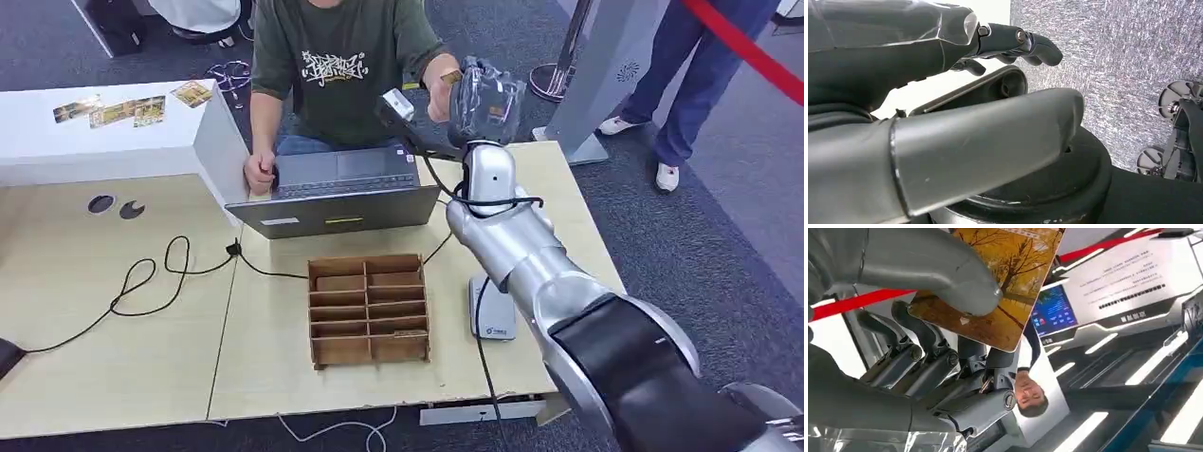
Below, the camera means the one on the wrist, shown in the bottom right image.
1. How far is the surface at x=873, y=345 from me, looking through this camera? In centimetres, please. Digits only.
294
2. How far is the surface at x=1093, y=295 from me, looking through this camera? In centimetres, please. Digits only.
608
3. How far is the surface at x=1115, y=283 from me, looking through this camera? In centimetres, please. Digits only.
598
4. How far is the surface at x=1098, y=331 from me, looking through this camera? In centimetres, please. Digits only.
599
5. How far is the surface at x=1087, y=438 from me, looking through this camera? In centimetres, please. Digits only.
292
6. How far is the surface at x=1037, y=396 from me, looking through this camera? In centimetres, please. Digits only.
149
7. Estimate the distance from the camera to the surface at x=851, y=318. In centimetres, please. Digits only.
286
